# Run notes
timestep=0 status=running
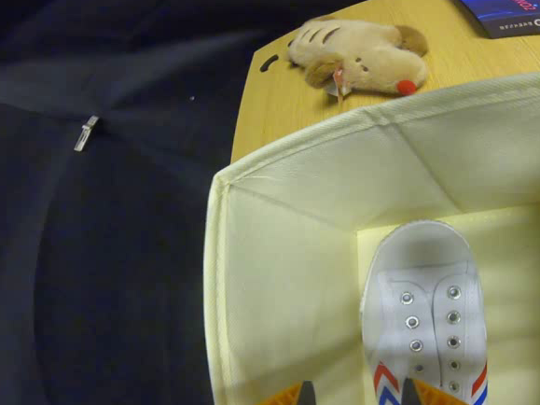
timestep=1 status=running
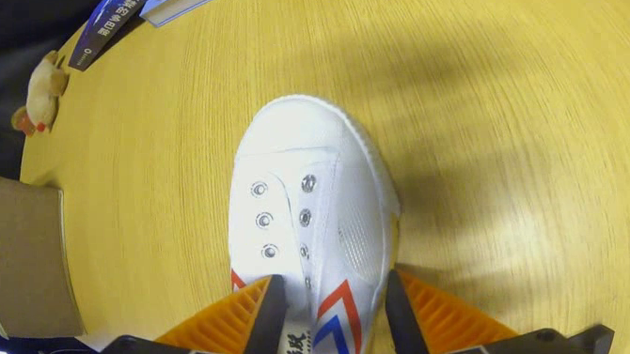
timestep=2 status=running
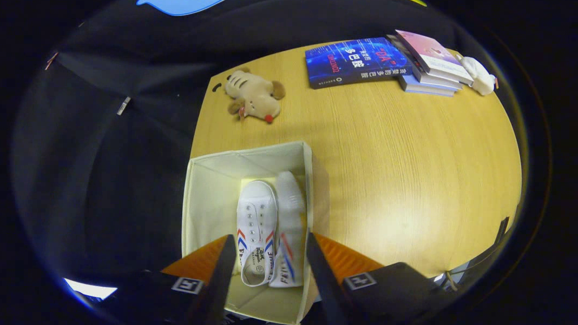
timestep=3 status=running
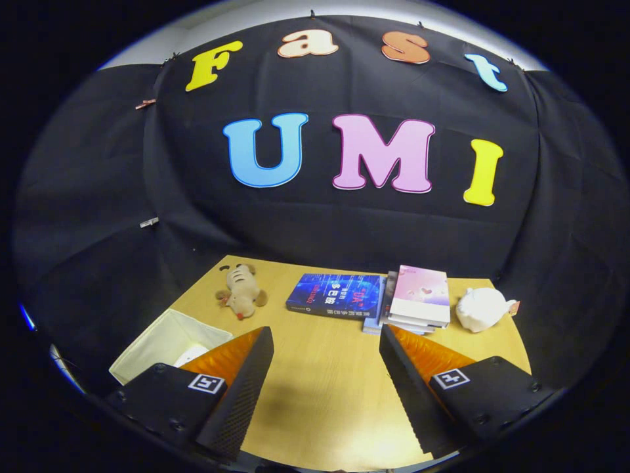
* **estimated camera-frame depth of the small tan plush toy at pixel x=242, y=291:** 62.1 cm.
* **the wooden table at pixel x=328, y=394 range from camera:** 33.6 cm.
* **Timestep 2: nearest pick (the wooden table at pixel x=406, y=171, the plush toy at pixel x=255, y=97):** The wooden table.
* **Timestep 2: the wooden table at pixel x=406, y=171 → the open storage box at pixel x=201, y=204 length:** 38.1 cm.
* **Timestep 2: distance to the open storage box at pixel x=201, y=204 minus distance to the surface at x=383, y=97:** -9.7 cm.
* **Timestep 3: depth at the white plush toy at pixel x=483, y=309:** 41.0 cm.
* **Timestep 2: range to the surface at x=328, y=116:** 39.2 cm.
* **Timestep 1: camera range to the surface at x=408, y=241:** 16.1 cm.
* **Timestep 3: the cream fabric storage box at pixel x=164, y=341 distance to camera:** 34.4 cm.
